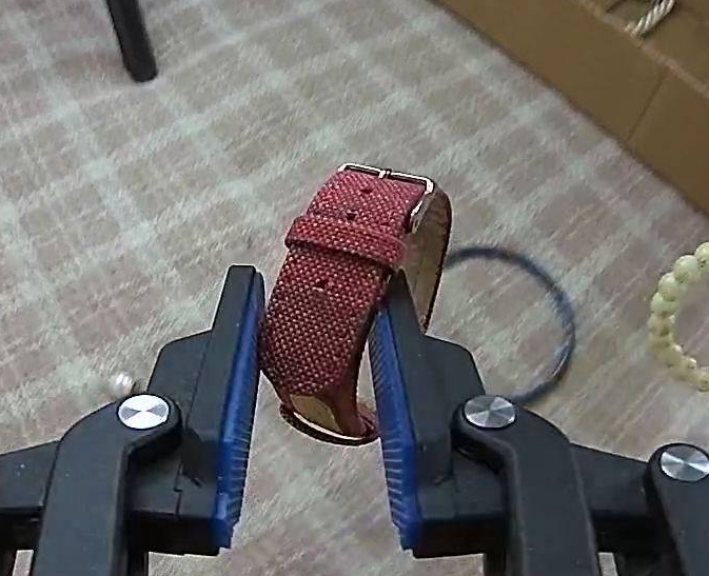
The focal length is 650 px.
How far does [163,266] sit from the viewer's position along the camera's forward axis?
250 mm

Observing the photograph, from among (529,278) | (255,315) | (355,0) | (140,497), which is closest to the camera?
(140,497)

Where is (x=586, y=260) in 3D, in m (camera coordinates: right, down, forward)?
(0.103, -0.008, 0.278)

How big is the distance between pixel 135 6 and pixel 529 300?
229 millimetres

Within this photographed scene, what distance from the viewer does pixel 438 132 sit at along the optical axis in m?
0.301

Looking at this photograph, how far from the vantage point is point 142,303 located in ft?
0.792

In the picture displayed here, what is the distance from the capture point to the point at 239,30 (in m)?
0.316

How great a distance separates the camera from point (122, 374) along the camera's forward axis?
0.227 m

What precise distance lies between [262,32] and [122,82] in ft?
0.260

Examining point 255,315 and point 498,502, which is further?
point 255,315

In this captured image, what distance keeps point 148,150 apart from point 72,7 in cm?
11.4

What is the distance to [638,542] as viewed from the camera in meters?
0.074

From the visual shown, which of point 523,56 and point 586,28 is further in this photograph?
point 523,56

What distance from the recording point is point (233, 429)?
8.5cm

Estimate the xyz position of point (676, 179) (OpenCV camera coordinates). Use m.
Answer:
(0.163, -0.046, 0.297)

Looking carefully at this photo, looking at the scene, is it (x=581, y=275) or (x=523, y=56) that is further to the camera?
(x=523, y=56)

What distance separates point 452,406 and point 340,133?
222mm

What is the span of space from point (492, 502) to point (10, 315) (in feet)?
0.699

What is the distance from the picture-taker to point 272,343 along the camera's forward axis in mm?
113

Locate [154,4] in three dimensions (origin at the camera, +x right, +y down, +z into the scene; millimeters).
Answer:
(-109, -151, 317)

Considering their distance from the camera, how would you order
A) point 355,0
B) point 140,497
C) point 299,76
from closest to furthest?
1. point 140,497
2. point 299,76
3. point 355,0

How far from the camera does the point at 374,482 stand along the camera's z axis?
0.741ft

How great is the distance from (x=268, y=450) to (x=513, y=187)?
159 millimetres
